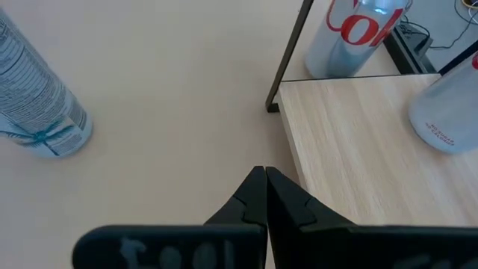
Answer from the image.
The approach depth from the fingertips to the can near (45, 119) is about 0.068 m.
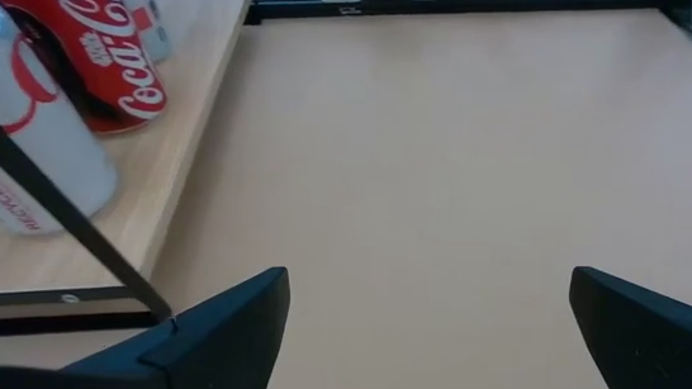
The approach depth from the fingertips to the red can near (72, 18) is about 0.154 m.
